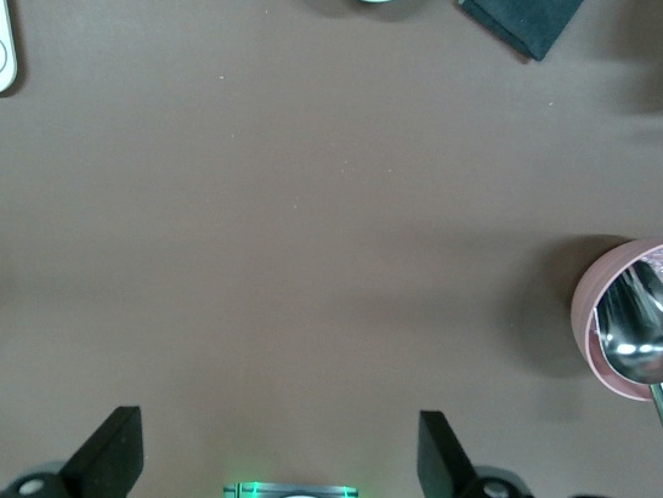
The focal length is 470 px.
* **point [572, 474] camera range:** 678 millimeters
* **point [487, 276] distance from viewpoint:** 589 millimeters
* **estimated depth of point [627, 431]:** 663 millimeters
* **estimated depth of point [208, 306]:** 582 millimeters
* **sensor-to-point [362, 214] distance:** 558 millimeters
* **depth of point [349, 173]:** 543 millimeters
